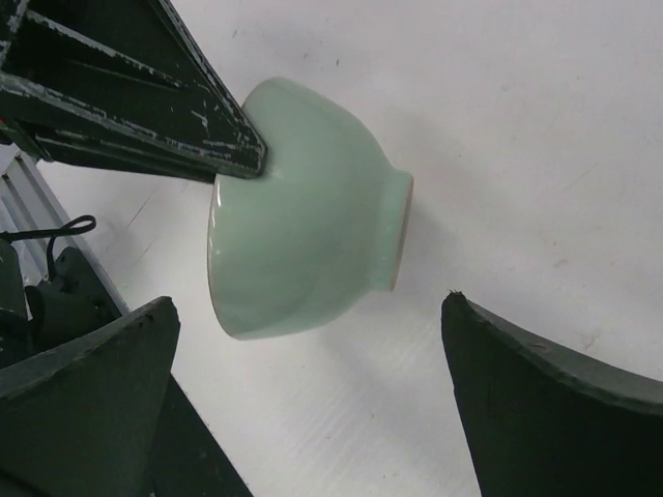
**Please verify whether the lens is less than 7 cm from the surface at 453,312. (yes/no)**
no

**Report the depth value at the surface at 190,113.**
about 14.0 cm

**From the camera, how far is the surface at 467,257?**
about 25.3 cm

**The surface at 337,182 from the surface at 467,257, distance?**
about 12.1 cm

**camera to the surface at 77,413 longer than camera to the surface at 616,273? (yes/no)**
no

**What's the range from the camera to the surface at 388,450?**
about 24.3 cm

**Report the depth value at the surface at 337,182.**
about 16.1 cm

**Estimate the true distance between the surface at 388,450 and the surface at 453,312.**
about 13.8 cm

